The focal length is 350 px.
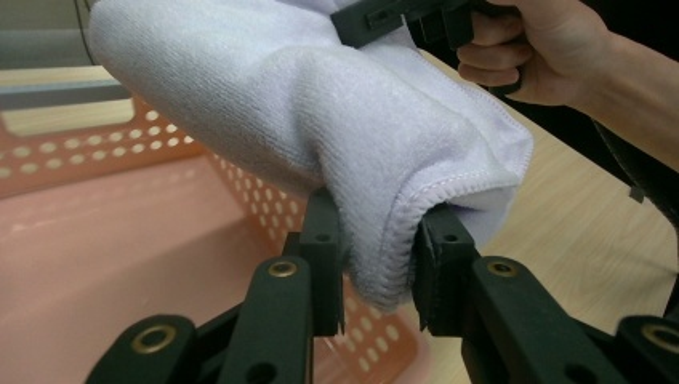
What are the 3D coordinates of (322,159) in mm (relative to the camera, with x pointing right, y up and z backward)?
(-5, 9, -95)

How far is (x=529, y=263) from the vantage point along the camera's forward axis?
379mm

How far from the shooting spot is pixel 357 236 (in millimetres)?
92

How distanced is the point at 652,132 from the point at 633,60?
5.2 centimetres

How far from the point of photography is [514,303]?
0.06 m

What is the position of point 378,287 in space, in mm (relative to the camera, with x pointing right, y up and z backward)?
(10, -25, -92)

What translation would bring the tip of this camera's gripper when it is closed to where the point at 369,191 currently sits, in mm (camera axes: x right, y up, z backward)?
(-2, 8, 22)

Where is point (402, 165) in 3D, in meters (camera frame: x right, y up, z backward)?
(0.017, 0.007, -0.091)

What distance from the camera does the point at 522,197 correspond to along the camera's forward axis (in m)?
0.47

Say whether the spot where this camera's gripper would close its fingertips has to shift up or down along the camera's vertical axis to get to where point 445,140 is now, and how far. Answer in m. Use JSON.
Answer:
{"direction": "up", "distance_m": 0.022}

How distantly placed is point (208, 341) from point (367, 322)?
16.7 centimetres

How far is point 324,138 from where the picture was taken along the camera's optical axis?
3.68 inches

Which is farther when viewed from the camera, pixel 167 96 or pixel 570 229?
pixel 570 229

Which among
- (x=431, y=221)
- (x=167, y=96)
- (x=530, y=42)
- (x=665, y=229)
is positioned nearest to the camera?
(x=431, y=221)

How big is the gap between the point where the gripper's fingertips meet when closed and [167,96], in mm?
84

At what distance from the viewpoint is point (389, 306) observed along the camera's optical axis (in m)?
0.09

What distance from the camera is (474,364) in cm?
7.3

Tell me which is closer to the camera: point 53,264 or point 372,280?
point 372,280

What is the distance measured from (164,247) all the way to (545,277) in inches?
14.77

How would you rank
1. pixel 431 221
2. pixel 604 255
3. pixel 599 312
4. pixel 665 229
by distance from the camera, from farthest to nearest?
1. pixel 665 229
2. pixel 604 255
3. pixel 599 312
4. pixel 431 221

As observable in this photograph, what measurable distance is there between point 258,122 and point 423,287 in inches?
2.36

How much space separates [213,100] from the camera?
111mm

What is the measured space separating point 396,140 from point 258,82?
0.130 feet

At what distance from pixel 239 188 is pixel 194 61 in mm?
204

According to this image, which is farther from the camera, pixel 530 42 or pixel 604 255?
pixel 604 255

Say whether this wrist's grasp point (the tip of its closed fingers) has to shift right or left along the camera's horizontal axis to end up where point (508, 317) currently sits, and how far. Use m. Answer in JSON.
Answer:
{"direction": "right", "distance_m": 0.018}

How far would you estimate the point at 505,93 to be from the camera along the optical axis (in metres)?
0.27
